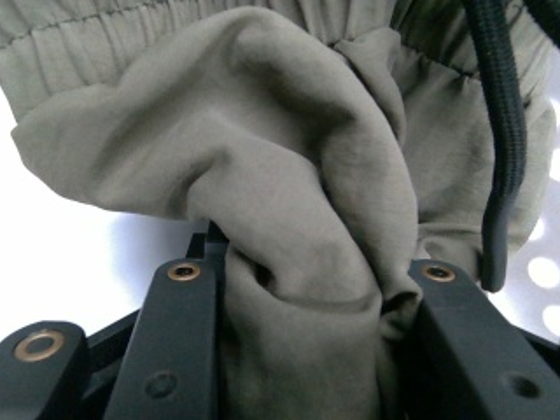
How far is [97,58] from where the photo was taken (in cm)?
8.0

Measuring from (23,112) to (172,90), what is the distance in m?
0.04

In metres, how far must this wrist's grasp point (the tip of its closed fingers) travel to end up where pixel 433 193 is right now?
0.04

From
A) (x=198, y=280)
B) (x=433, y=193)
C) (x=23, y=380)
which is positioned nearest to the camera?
(x=23, y=380)

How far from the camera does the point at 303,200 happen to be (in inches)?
2.67

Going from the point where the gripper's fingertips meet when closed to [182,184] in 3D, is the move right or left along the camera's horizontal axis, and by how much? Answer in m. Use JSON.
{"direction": "left", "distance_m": 0.025}

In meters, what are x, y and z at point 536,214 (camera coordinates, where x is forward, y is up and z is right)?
(0.128, -0.001, 0.084)

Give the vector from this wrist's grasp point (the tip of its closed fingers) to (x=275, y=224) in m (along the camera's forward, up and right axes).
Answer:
(-0.045, -0.001, -0.006)

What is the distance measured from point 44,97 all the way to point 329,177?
6.6 centimetres

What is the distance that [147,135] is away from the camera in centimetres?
7.9

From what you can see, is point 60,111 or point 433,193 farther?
point 433,193

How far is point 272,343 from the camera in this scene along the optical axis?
0.208 feet

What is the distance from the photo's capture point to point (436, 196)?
115 millimetres

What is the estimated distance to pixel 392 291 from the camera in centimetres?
7.0

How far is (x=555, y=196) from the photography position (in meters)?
0.16

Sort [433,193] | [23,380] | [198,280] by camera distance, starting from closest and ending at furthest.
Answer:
[23,380] < [198,280] < [433,193]

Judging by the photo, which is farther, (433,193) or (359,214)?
(433,193)

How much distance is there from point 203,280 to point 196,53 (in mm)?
43

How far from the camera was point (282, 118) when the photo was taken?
0.07 metres

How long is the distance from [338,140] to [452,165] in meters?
0.06

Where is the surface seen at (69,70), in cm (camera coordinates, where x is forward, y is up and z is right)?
(8.0, 3.0, -4.6)

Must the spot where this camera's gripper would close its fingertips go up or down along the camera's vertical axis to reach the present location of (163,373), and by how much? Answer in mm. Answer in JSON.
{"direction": "down", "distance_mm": 20}

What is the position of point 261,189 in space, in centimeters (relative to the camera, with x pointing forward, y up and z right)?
(6.8, 0.4, -0.3)

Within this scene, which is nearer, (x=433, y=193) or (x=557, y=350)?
(x=557, y=350)

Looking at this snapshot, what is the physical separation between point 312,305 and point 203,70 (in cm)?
4.8

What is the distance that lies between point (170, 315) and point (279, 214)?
0.082ft

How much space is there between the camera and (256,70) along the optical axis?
71mm
